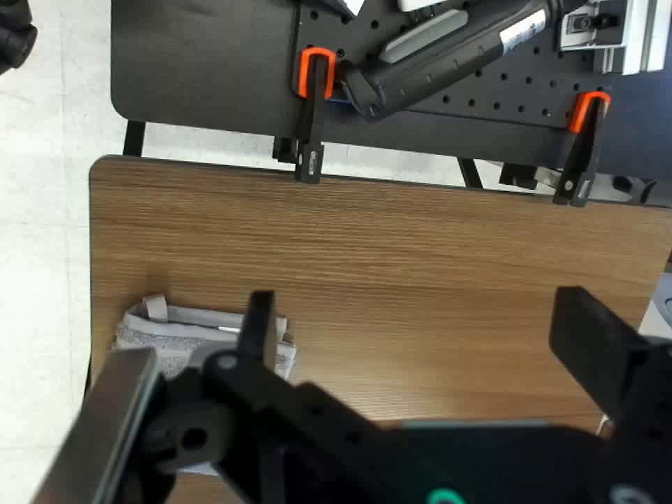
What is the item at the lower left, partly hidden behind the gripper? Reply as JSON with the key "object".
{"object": "folded grey cloth"}
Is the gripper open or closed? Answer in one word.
Open
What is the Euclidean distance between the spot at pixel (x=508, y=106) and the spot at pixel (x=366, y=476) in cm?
46.0 centimeters
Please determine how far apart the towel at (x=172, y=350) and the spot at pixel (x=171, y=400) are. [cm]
40.2 centimeters
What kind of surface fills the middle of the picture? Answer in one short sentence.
It is a brown wood-grain tabletop.
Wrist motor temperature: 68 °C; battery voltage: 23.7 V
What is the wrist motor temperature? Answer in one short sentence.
The wrist motor temperature is 68 °C.
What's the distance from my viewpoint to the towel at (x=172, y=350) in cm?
48.9 centimeters
